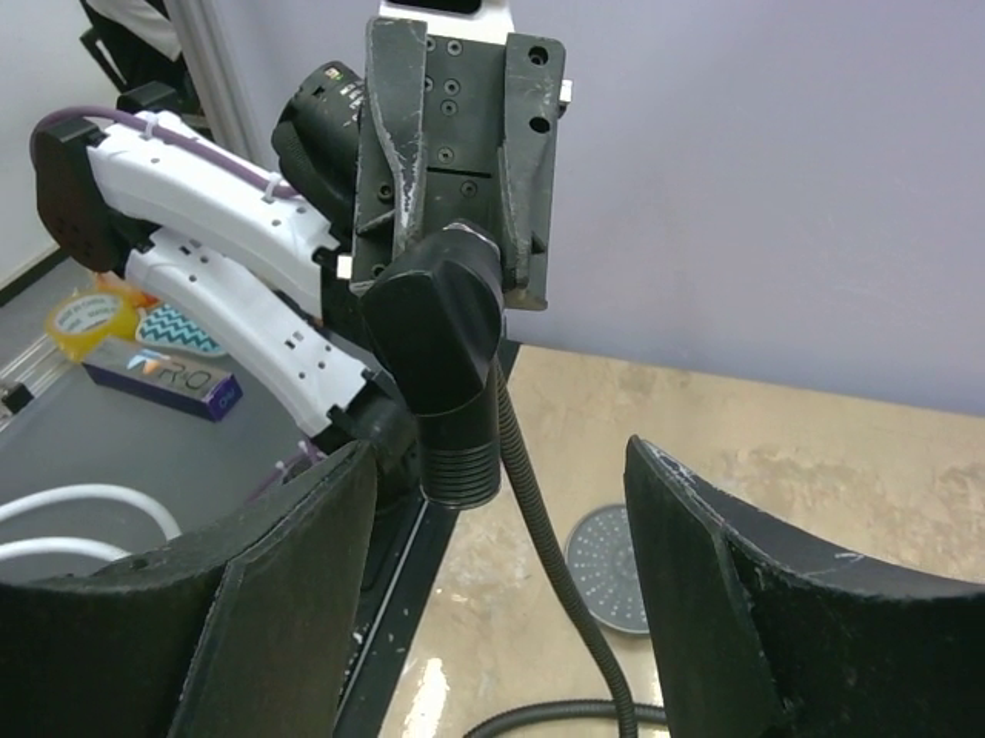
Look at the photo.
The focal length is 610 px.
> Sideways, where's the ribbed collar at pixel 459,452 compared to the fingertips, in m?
0.009 m left.
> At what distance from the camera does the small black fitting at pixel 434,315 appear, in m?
Roughly 0.101 m.
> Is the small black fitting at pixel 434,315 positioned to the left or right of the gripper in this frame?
Left.
